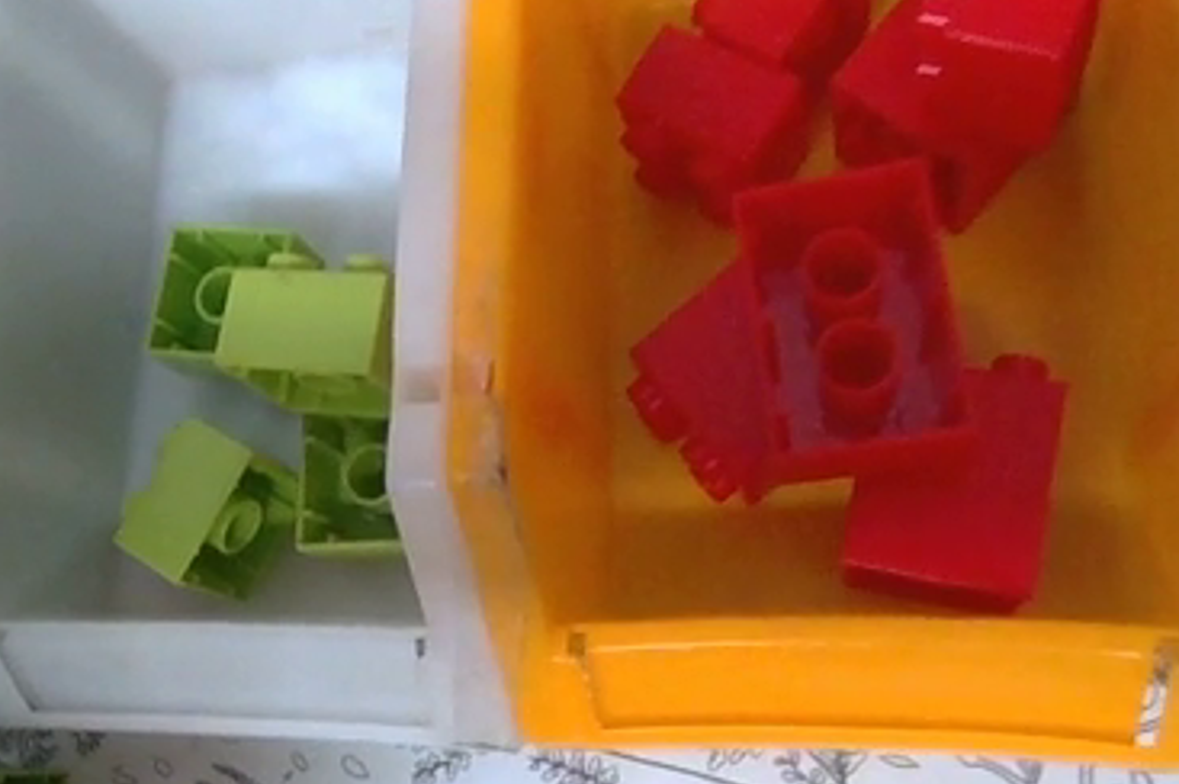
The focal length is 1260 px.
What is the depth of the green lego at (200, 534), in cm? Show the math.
Physical size ≈ 3.2 cm
Endpoints: (173, 583), (249, 448)
Apparent size = sqrt((249 - 173)^2 + (583 - 448)^2) = 155 px
Distance = focal length * physical size / apparent size = 1260 * 3.2 / 155 = 26.0 cm
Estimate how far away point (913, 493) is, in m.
0.215
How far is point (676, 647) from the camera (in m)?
0.211
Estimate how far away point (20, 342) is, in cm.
27.0
